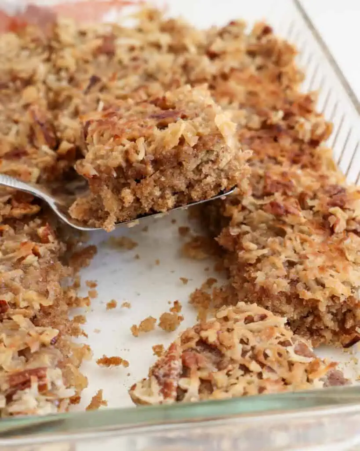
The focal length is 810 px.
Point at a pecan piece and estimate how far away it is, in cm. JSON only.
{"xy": [26, 379], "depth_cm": 25.7}
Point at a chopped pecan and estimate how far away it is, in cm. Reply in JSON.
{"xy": [169, 371], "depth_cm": 26.2}
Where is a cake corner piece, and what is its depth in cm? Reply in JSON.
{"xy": [156, 156], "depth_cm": 29.8}
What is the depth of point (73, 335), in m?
0.311
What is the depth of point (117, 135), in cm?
30.0
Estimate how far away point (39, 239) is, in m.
0.311
